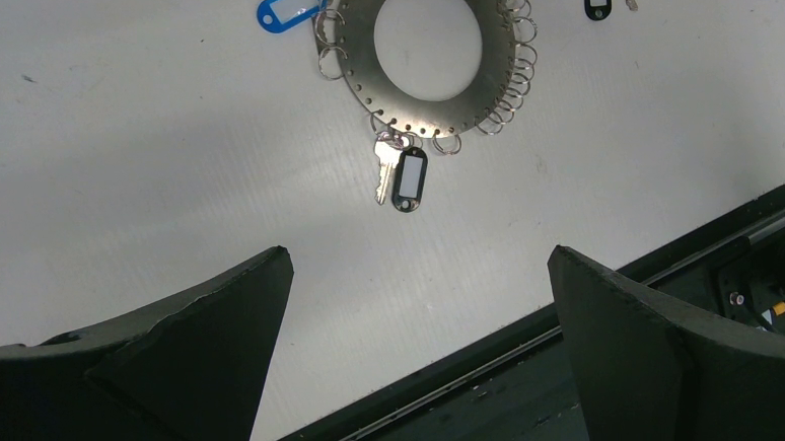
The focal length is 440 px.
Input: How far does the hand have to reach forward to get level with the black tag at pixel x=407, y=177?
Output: Roughly 0.141 metres.
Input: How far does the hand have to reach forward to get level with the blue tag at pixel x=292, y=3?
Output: Roughly 0.206 metres.
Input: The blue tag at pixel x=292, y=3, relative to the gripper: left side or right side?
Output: For the blue tag at pixel x=292, y=3, it's left.
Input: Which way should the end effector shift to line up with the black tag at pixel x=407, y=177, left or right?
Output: It's left for the black tag at pixel x=407, y=177.
